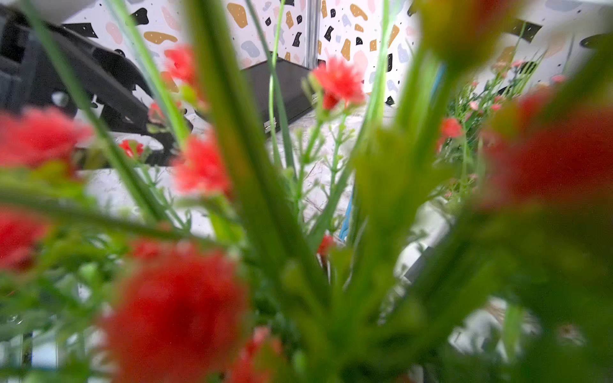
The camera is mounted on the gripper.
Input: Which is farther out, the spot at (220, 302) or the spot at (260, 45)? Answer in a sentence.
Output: Of the two, the spot at (220, 302) and the spot at (260, 45), the farther is the spot at (260, 45).
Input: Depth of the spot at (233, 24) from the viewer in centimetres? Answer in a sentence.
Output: The estimated depth of the spot at (233, 24) from the camera is 58 cm.
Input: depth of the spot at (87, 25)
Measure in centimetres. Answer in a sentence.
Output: Looking through the camera, the spot at (87, 25) is about 42 cm away.
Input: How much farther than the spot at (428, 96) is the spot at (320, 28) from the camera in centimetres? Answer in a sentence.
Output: The spot at (320, 28) sits deeper in the scene than the spot at (428, 96), by 64 cm.
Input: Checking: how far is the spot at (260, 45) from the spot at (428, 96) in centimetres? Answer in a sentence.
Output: The actual distance between the spot at (260, 45) and the spot at (428, 96) is close to 73 cm.
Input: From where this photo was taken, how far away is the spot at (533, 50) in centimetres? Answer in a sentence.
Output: From the lens, the spot at (533, 50) is about 38 cm away.
